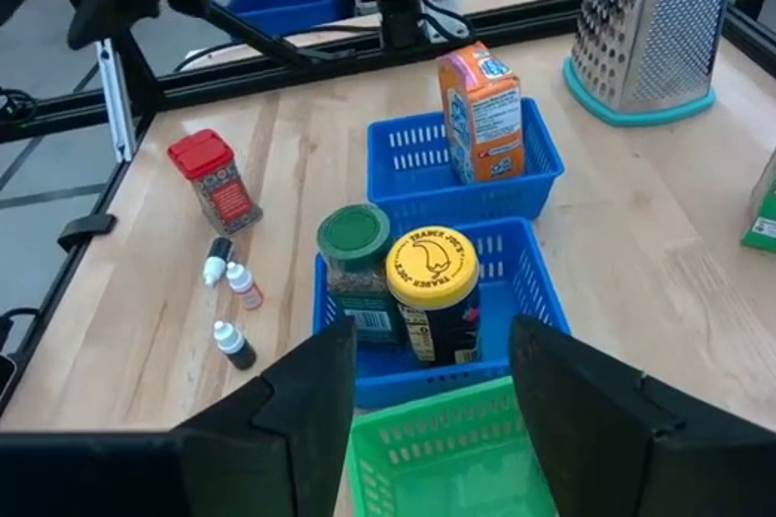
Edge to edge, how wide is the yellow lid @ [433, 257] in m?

0.048 meters.

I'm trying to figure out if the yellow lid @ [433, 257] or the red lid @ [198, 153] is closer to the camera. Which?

The yellow lid.

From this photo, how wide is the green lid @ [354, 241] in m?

0.043 meters.

